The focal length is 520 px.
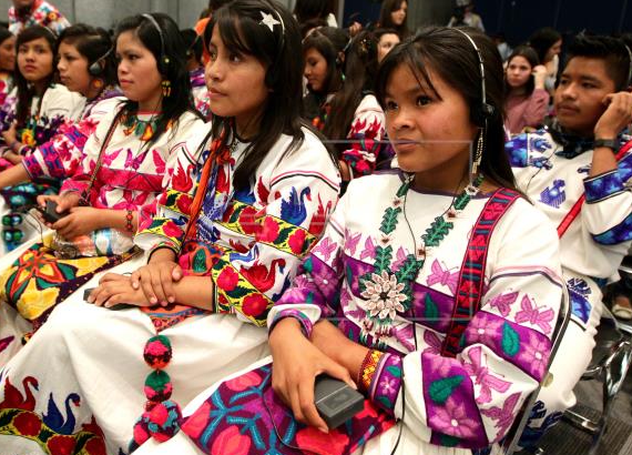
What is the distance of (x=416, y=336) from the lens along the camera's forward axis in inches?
40.1

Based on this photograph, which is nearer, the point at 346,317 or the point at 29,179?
the point at 346,317

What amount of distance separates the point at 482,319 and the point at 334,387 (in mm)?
291

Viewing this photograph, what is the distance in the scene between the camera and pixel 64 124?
2646 mm

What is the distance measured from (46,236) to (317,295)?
1.16m

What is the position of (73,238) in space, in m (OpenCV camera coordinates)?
(-0.81, 0.04, 1.73)

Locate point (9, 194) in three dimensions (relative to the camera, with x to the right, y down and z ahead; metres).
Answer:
(-1.34, -0.14, 2.28)

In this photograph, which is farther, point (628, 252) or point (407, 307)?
point (628, 252)

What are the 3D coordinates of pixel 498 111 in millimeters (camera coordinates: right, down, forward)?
(366, -233, 1031)

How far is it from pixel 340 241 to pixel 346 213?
2.6 inches

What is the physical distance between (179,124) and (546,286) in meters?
1.43

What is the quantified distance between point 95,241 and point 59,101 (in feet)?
4.45

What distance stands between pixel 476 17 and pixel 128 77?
556cm

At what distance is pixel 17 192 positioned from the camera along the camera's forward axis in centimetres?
228

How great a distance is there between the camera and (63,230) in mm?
1708

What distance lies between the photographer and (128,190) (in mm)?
1877

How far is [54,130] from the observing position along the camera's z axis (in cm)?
271

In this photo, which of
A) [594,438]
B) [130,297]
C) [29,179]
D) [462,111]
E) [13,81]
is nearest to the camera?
[462,111]

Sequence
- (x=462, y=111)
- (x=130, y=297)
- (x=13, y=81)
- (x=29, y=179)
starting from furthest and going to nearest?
1. (x=13, y=81)
2. (x=29, y=179)
3. (x=130, y=297)
4. (x=462, y=111)

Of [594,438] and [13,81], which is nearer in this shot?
[594,438]

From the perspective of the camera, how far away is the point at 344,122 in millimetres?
2590

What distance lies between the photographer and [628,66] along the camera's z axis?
5.02ft

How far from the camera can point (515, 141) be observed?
5.90 ft
